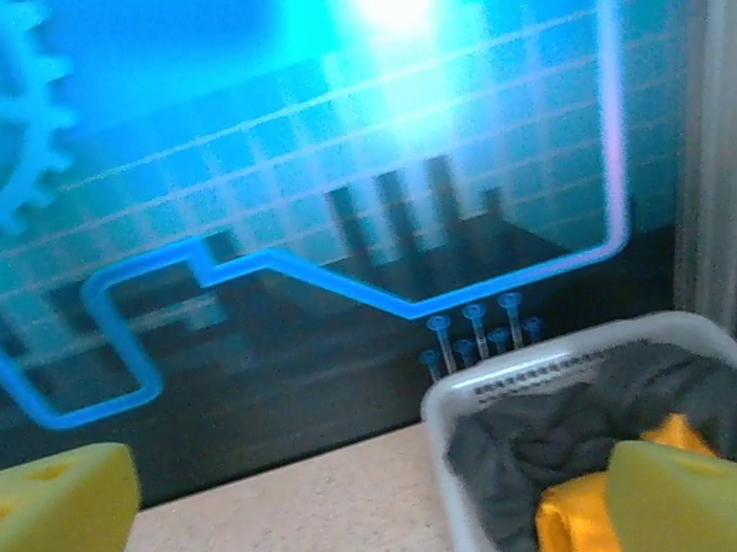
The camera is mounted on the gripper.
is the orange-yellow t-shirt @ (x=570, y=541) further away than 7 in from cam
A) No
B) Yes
B
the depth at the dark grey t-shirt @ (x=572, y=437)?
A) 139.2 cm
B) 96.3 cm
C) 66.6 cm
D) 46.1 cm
D
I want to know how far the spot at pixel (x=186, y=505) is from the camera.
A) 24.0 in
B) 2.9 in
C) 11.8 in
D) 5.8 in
A
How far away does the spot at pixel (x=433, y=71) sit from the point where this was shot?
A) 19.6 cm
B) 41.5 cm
B
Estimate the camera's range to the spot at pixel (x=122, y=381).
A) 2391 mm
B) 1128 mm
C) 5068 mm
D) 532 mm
D
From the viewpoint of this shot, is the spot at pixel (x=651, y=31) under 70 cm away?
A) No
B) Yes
B
